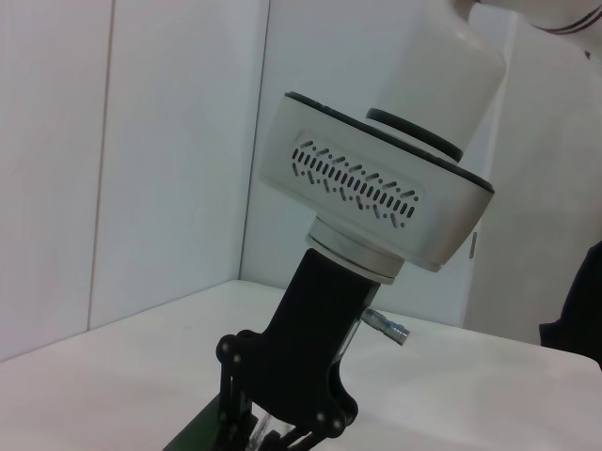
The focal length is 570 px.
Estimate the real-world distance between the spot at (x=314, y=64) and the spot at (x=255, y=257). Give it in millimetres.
Approximately 361 mm.
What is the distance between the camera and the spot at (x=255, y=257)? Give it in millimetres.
Roughly 1057 mm.
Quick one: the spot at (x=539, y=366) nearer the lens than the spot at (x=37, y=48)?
No
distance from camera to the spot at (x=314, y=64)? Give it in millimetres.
Maybe 990 mm.
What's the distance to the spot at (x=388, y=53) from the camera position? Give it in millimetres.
It's 946 mm away.
